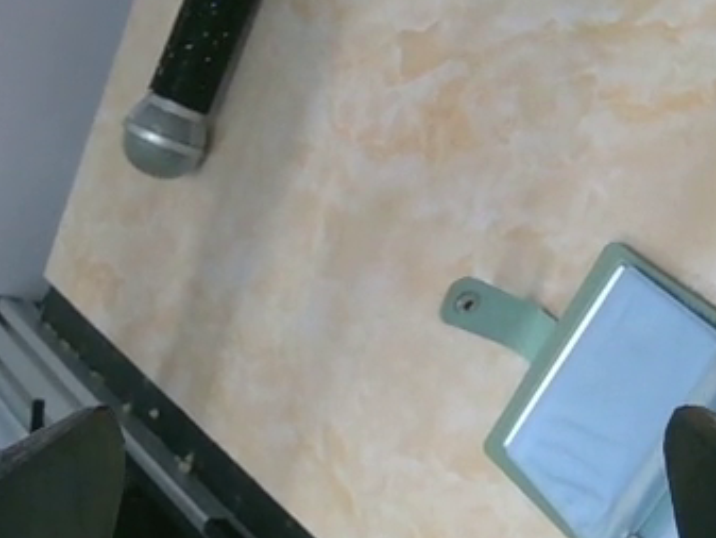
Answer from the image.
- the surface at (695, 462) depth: 0.130 m
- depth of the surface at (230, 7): 0.562 m
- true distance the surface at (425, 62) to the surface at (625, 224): 0.150 m
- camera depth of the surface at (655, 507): 0.317 m
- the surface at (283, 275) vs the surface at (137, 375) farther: The surface at (137, 375)
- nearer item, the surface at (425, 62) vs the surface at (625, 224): The surface at (625, 224)
